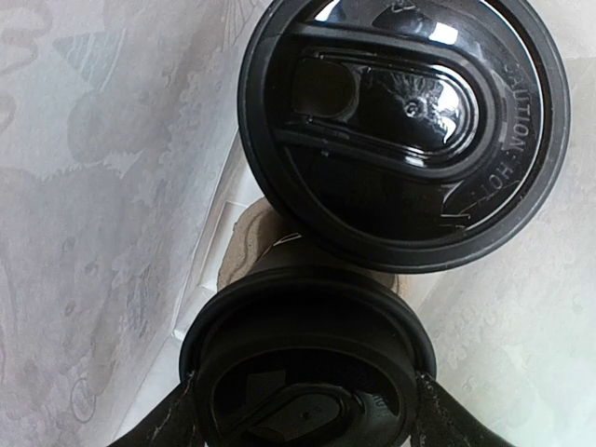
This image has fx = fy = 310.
What's the z-distance of the surface at x=449, y=224 from the camera? Measure in centimetres. Answer: 8.0
Could you figure out which of the surface at x=556, y=346 and the lidded cup near x=307, y=345 is farther away? Answer: surface at x=556, y=346
distance camera the surface at x=377, y=150
Measure in centimetres. Answer: 7.9
Tell me how far into the scene the surface at x=480, y=120 sits, measured from the camera. Measure in centimetres. Answer: 7.2
is the surface at x=545, y=161 further away than 12 centimetres from cam
Answer yes or no. Answer: No.
Depth check: is the surface at x=294, y=100 in front of the surface at x=544, y=317 from the camera's point of view? Answer yes or no. Answer: Yes.
